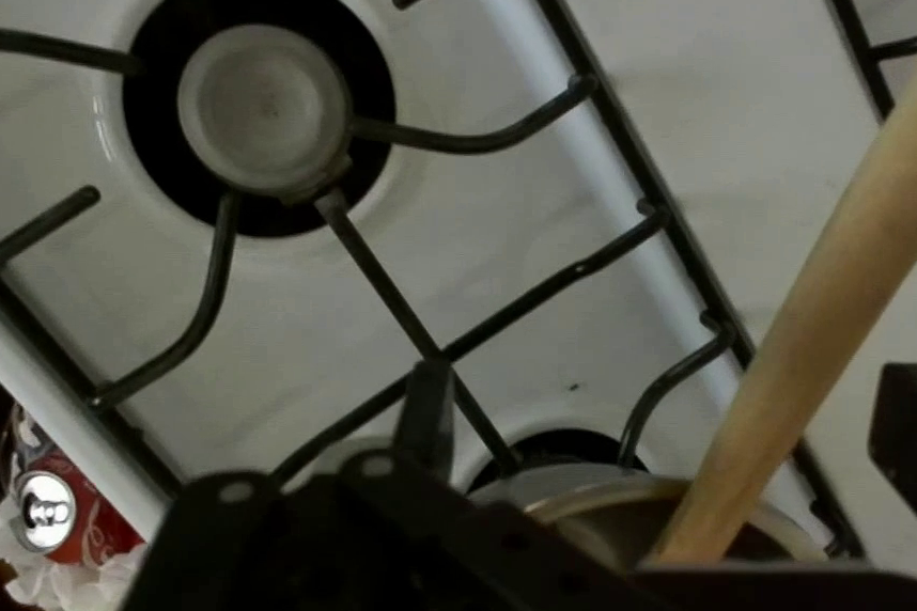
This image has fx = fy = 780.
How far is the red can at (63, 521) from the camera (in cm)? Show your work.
Actual size ≈ 7.8 cm
Endpoints: (20, 474), (103, 563)
Size in the image = √((103 - 20)² + (563 - 474)²) = 122 px
Depth = focal length × actual size / size in the image = 780 × 7.8 / 122 = 49.9 cm
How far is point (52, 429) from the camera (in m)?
0.291
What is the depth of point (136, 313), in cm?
30.1
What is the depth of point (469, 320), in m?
0.339
